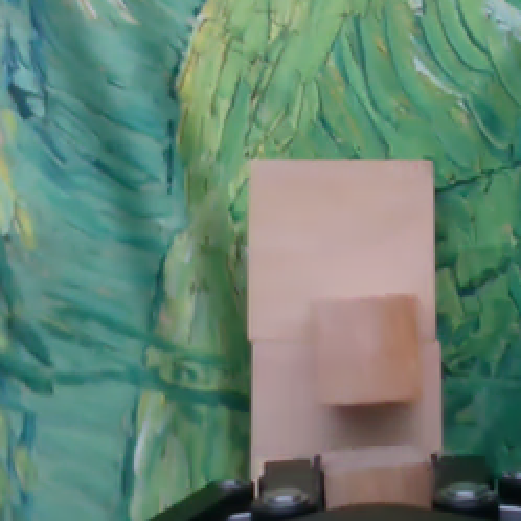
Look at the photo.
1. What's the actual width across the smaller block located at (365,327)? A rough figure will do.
30 mm
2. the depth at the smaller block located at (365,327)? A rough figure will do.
275 mm
